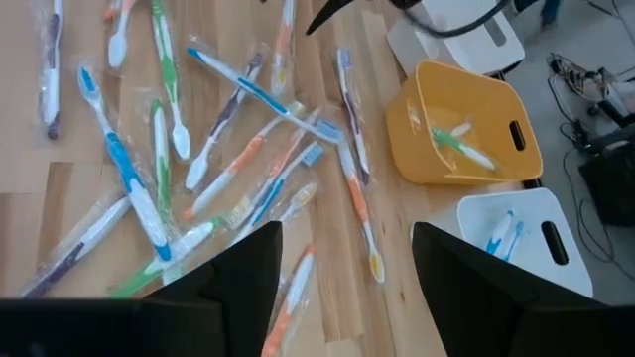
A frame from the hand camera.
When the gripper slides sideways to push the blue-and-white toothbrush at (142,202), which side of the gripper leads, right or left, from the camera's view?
Left

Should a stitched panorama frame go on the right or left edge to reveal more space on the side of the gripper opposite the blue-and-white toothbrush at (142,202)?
Right

